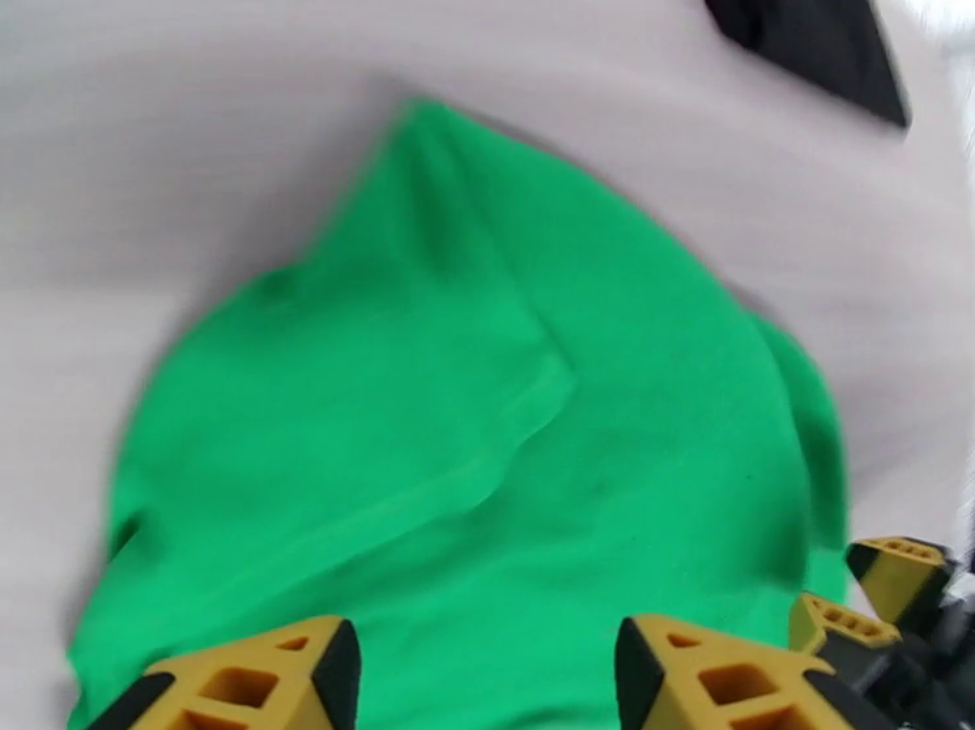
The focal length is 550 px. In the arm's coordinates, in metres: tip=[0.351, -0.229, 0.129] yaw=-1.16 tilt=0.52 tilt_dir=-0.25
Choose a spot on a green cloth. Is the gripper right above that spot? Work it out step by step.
Green cloth: pixel (454, 431)
Going straight down, the gripper lands at: (371, 498)
Error right in the picture ≈ 0.031 m
Error up in the picture ≈ 0.024 m
Picture right, in the arm's axes = (cos(yaw), sin(yaw)) = (cos(-1.16), sin(-1.16)) = (0.399, -0.917)
Picture up, in the arm's axes = (-sin(yaw), cos(yaw)) = (0.917, 0.399)
Move = error right × picture right + error up × picture up = 0.031 × (0.399, -0.917) + 0.024 × (0.917, 0.399) = (0.034, -0.019) m
Target = tip + move = (0.351, -0.229) + (0.034, -0.019) = (0.385, -0.248) m
Distance to move = √(0.034² + (-0.019)²) = 0.039 m
Lined up (within 0.02 m)? 0.039 ≥ 0.02, so no
